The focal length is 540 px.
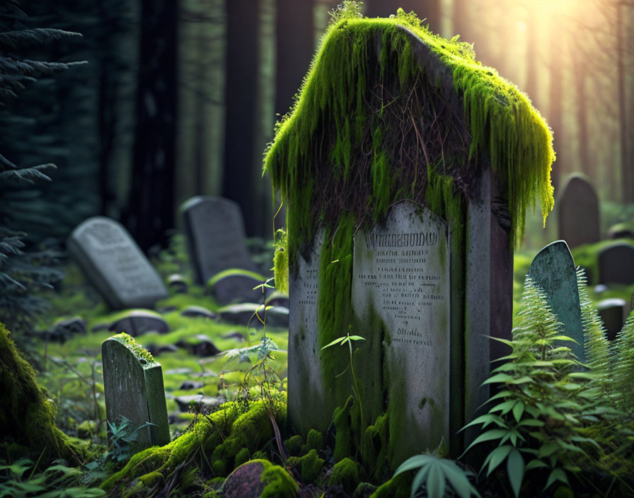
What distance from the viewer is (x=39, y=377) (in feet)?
20.3

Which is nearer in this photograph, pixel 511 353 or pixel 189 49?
pixel 511 353

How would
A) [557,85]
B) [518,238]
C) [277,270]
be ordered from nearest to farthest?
[518,238]
[277,270]
[557,85]

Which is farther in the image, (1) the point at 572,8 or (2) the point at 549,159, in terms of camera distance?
(1) the point at 572,8

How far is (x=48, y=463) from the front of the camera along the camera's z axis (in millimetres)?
4078

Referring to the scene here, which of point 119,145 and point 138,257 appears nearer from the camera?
point 138,257

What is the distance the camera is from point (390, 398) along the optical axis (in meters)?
3.81

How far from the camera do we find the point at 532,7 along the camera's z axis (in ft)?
58.4

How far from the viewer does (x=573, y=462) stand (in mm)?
2885

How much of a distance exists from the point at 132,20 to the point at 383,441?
18.7 meters

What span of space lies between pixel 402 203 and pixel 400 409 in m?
1.44

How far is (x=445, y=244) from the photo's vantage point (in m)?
3.53

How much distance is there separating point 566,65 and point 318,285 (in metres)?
19.7

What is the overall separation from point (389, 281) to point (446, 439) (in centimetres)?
112

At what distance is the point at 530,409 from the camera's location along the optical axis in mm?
2951

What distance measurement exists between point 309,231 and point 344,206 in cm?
46

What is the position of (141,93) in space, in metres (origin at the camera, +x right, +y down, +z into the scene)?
(-5.23, -4.64, 16.22)

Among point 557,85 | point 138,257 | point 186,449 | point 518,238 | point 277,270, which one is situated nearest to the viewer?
point 518,238

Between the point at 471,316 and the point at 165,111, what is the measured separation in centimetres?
1482

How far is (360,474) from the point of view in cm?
381

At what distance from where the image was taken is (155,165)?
16.2 meters

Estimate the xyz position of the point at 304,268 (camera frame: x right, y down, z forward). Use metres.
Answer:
(-0.11, 0.17, 4.66)

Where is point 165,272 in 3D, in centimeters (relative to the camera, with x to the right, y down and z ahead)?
(-414, 65, 1480)
